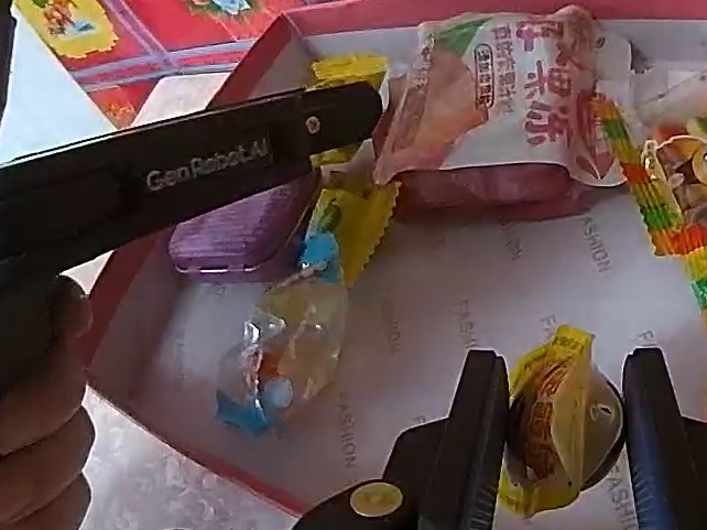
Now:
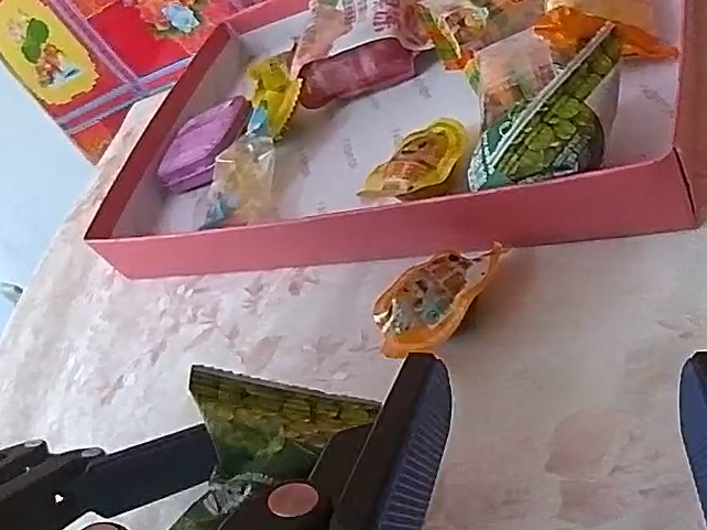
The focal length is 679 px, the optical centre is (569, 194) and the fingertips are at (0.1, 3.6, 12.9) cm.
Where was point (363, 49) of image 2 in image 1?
[505, 169]
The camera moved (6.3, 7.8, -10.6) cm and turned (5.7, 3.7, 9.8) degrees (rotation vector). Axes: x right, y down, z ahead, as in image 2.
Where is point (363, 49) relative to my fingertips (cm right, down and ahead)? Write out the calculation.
Match in image 1: (505, 169)
Lens distortion: small
Without the rotation = (505, 169) rotated by (-5.7, -3.7, -9.8) degrees = (463, 252)
Parallax in y = 252 - 49 = 203 px
Pixels from centre = 252 - 194 = 58 px
Depth = (focal length * move down - pixels from centre * move ahead) / parallax = (679 * 7.8 - 58 * (-10.6)) / 203 = (5296.2 - (-614.8)) / 203 = 5911 / 203 = 29.1 cm
Right of the camera ~ -9.3 cm
Down from the camera ~ -6.6 cm
Offset = (right, down, depth) - fingertips = (-9.3, -6.6, 29.1) - (0.1, 3.6, 12.9) = (-9.4, -10.2, 16.2) cm
Between the fingers? no
